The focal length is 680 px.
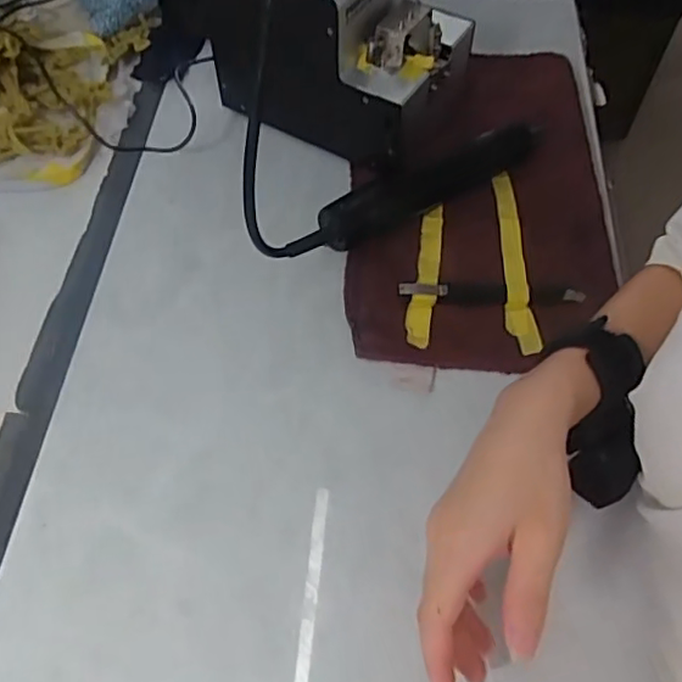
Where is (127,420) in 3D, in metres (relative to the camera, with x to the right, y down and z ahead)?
(-0.145, 0.054, 0.458)

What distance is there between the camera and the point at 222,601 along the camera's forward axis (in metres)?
0.411

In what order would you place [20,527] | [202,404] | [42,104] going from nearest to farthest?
[20,527] < [202,404] < [42,104]

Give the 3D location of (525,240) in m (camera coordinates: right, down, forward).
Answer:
(0.145, -0.079, 0.535)

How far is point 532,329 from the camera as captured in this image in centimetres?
48.8

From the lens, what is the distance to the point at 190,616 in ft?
1.328

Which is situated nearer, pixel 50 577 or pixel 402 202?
pixel 50 577

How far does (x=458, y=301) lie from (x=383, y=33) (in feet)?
0.710

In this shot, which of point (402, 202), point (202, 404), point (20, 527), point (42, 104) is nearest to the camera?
point (20, 527)

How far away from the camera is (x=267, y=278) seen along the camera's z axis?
535mm

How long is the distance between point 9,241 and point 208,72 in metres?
0.233

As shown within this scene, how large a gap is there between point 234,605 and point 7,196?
0.383 m

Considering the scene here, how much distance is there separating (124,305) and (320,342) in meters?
0.151

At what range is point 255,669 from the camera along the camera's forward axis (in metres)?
0.393

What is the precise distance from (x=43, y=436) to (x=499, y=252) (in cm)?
35.5

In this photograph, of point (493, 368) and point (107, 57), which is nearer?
point (493, 368)

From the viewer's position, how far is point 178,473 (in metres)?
0.444

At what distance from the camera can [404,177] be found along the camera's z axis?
522mm

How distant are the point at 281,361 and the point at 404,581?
0.173 m

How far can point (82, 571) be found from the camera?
408 mm

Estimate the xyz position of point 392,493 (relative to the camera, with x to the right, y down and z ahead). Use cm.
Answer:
(3.4, 10.0, 44.4)

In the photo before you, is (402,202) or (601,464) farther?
(402,202)

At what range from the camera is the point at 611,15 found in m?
1.378
